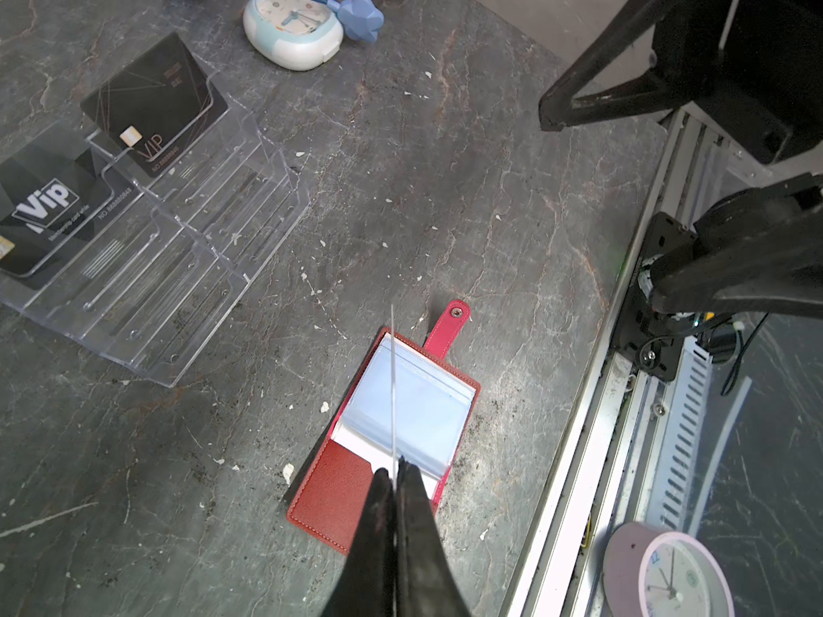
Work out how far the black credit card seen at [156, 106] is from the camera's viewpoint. 24.8 centimeters
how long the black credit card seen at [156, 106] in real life 8.2 centimeters
